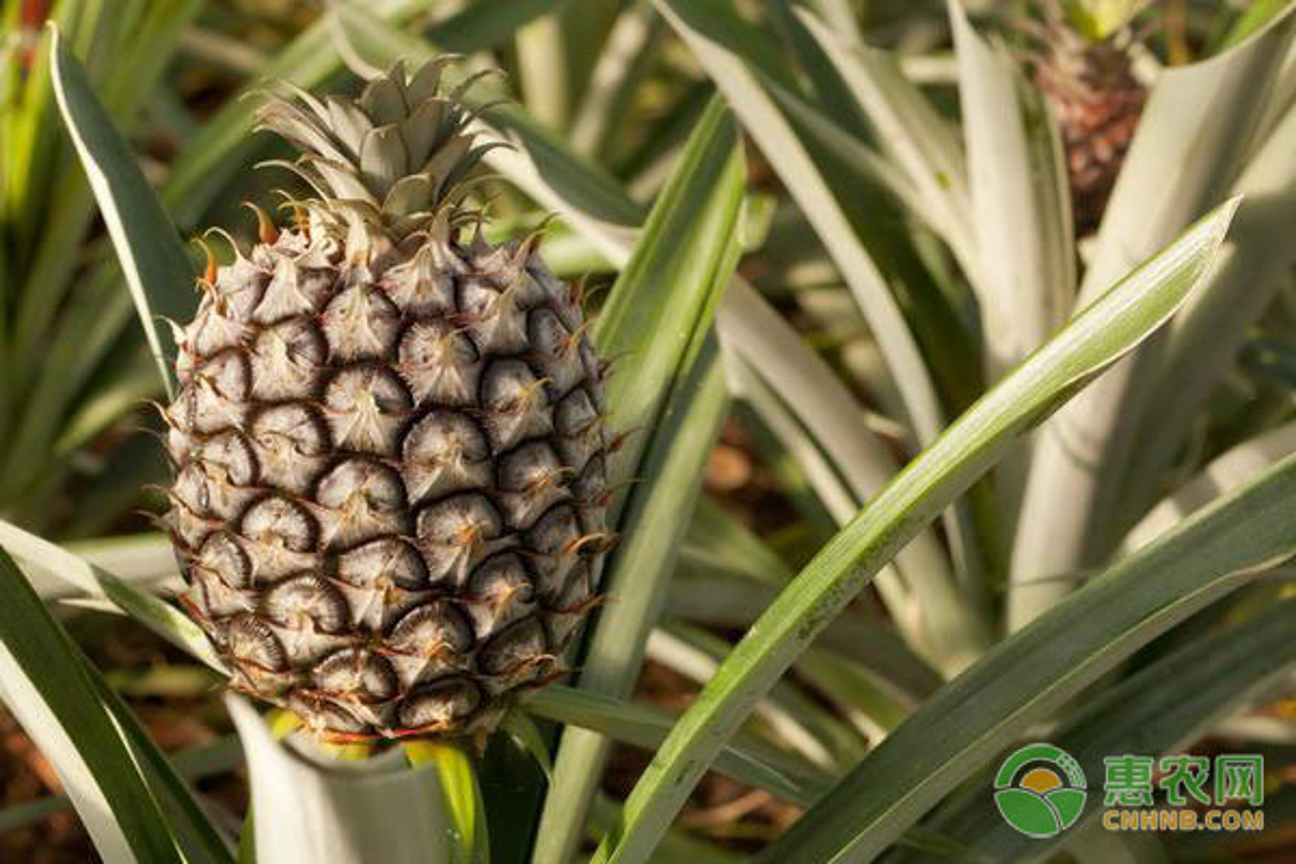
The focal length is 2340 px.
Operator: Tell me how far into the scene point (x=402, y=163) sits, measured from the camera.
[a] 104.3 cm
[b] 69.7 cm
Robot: [b] 69.7 cm
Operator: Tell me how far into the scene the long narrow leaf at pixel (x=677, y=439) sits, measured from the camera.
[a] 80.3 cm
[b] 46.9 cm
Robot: [a] 80.3 cm
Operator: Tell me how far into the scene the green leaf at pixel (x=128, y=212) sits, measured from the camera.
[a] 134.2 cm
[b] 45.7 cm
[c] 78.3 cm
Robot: [c] 78.3 cm
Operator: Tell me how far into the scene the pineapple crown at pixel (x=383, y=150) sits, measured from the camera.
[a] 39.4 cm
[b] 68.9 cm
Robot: [b] 68.9 cm
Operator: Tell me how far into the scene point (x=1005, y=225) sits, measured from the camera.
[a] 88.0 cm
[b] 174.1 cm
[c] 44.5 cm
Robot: [a] 88.0 cm
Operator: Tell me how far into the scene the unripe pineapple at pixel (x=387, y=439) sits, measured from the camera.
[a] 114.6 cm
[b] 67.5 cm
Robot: [b] 67.5 cm
